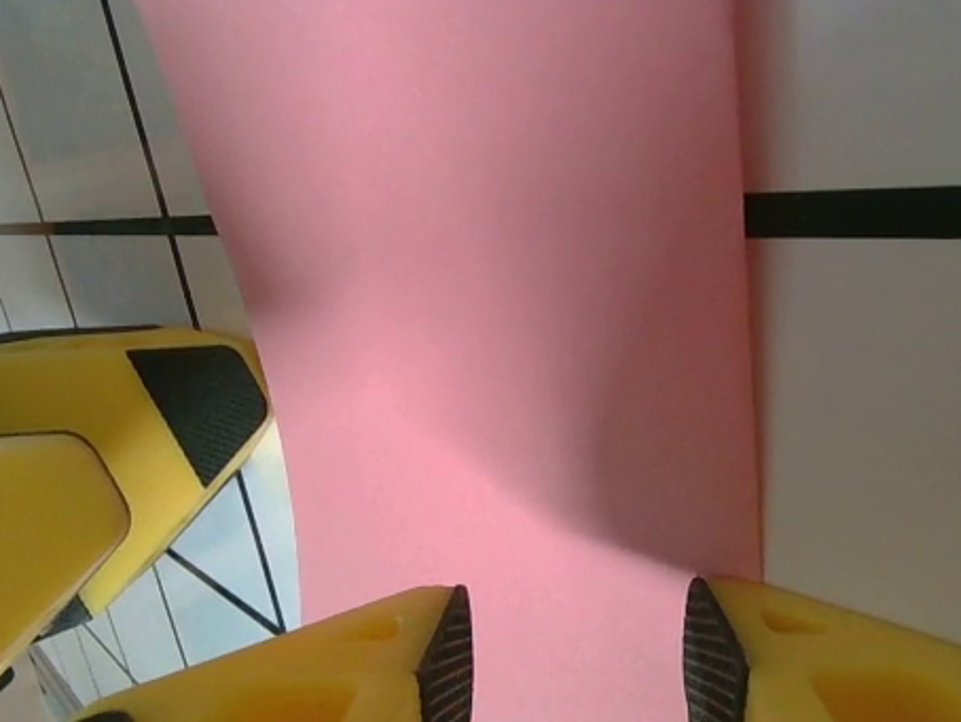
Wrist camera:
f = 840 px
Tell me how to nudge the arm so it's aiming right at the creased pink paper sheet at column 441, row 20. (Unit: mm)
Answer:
16 mm left, 60 mm up
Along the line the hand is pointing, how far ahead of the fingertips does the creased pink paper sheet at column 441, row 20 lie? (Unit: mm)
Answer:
~31 mm
